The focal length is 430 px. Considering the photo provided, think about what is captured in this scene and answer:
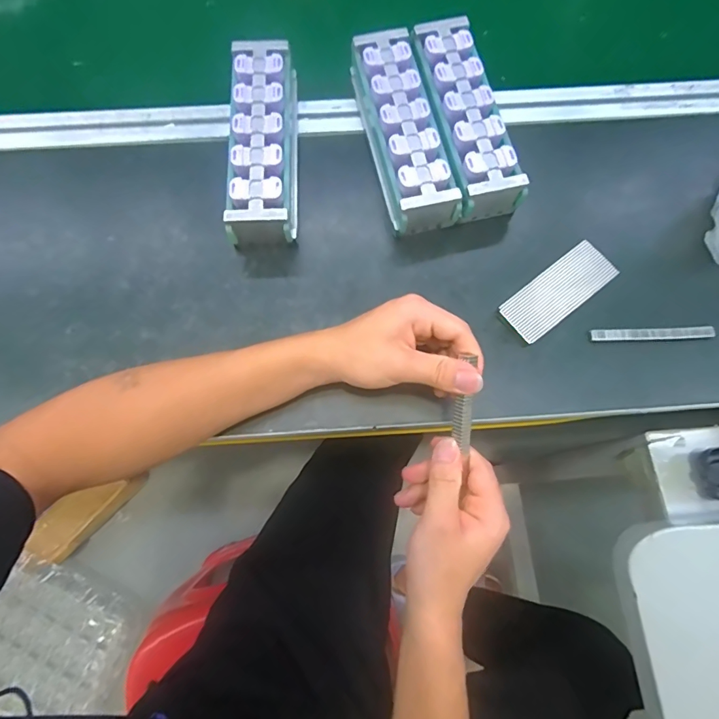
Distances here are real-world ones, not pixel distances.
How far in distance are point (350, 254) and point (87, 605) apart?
926 millimetres

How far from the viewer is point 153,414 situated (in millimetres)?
300

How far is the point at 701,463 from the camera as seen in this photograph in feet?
1.450

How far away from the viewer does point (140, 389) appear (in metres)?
0.300

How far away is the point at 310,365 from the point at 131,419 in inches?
4.99

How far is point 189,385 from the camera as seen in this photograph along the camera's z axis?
0.303 m

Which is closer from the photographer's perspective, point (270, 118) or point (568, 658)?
point (270, 118)

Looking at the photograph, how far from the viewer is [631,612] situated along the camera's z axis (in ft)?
1.206

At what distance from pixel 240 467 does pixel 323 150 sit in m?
0.808

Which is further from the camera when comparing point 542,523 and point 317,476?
point 542,523

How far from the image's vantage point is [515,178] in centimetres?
37.2

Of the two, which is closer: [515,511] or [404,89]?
[404,89]

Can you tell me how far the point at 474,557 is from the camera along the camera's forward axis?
0.293 metres

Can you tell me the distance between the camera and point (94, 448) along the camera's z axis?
28.8 centimetres

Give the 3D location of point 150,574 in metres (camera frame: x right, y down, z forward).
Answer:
(-0.481, 0.493, 0.996)

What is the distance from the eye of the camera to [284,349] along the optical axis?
1.035ft

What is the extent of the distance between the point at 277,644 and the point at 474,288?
1.266 feet

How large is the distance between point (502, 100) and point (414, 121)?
0.420 ft

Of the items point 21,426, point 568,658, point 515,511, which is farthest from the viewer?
point 515,511

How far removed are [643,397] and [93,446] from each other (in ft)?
1.375

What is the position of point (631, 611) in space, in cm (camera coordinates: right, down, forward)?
(23.1, 21.3, 36.7)

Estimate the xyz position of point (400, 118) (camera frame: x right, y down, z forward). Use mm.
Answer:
(36, -214, 385)

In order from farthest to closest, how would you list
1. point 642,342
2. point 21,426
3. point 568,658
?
point 568,658 → point 642,342 → point 21,426
